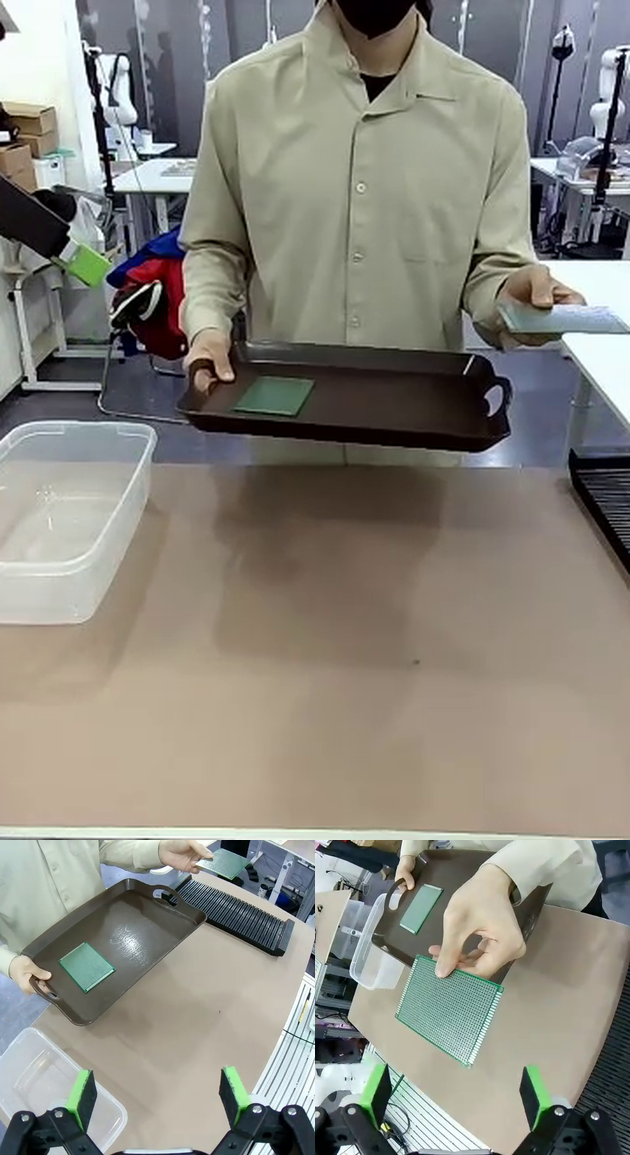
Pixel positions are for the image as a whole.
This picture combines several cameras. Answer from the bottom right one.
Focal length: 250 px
Estimate the distance from the camera to the dotted green board at x=448, y=1010. Report lengths in meters. Round it. Answer in JSON.
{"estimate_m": 0.25}
From the camera's point of view, which is nearer: point x=545, y=845 or point x=417, y=1036? Answer in JSON.
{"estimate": "point x=545, y=845"}
Can you measure point x=524, y=841 to the dotted green board at x=448, y=1010? Report lengths in meters. Round it. Answer in JSON.
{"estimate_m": 0.22}
Estimate the camera's range to point x=331, y=858. Report lengths in meters. Round it. Answer in JSON.
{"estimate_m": 2.52}
Compared with point x=415, y=927, is point x=524, y=841 farther from the camera? Answer in JSON.
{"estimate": false}
depth of point x=432, y=1094
Report lengths in meters. Round it. Answer in JSON.
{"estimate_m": 0.65}
Distance between point x=432, y=1094 and point x=515, y=1036 please
Report lengths in meters. Round it. Answer in JSON.
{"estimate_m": 0.30}
Could you work out the distance between point x=331, y=858 and point x=417, y=1036? Report lengths in meters. Round it. Answer in JSON.
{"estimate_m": 3.20}
